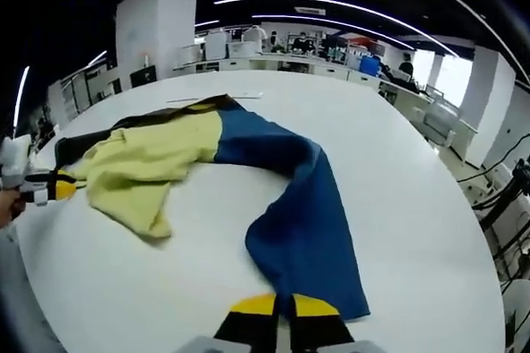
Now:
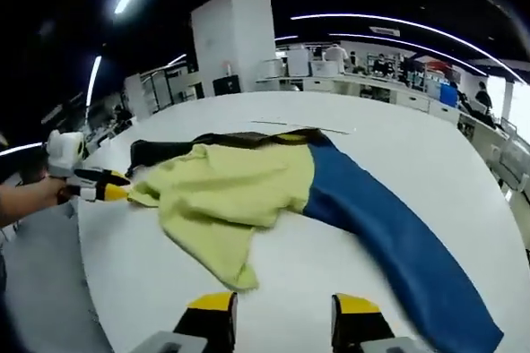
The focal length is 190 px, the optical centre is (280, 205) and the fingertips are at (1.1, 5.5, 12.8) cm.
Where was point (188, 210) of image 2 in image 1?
[110, 180]
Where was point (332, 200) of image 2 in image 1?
[240, 147]
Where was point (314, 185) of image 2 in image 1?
[222, 138]
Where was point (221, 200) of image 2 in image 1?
[138, 166]
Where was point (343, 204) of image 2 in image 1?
[250, 149]
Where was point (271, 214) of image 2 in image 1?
[183, 168]
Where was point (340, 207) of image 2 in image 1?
[248, 151]
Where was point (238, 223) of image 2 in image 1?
[154, 181]
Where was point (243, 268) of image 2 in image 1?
[157, 219]
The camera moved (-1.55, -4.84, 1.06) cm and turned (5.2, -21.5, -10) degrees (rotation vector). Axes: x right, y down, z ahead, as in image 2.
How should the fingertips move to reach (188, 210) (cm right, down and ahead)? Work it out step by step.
In image 1: (110, 180)
Lens distortion: too large to triangulate
Depth ~ 23.7 cm
Right of the camera ~ -12.4 cm
Down from the camera ~ 0.6 cm
Offset = (right, down, depth) - fingertips = (-12.4, 0.6, 23.7) - (1.1, 5.5, 12.8) = (-13.5, -4.9, 10.9) cm
If I closed now, would that point be between the fingertips? no
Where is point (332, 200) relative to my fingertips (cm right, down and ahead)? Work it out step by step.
In image 1: (240, 147)
Lens distortion: too large to triangulate
Depth ~ 22.0 cm
Right of the camera ~ 6.2 cm
Down from the camera ~ -0.6 cm
Offset = (right, down, depth) - fingertips = (6.2, -0.6, 22.0) - (1.1, 5.5, 12.8) = (5.1, -6.1, 9.2) cm
If I closed now, would that point be between the fingertips? no
